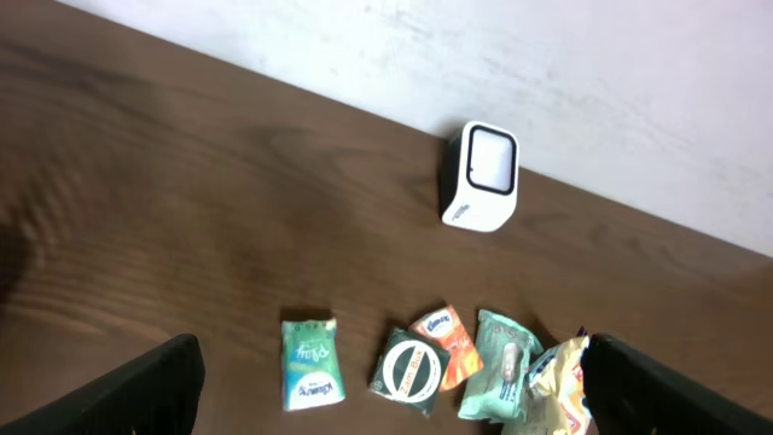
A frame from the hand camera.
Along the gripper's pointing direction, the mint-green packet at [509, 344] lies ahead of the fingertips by 25 cm.
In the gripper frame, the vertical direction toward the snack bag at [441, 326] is down.
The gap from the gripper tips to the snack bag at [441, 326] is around 33 cm.
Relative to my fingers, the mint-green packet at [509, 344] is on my right.
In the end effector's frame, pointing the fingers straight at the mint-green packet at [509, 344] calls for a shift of 13 cm to the right and 24 cm down.
